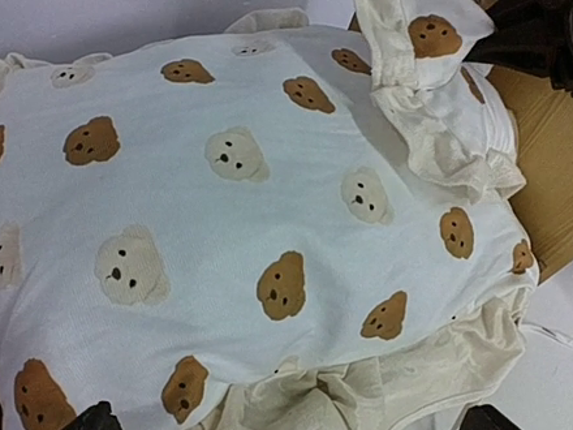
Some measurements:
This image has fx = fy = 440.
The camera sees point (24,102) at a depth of 25.7 centimetres.
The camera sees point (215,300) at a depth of 21.0 centimetres.
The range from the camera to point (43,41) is 42.4 centimetres.
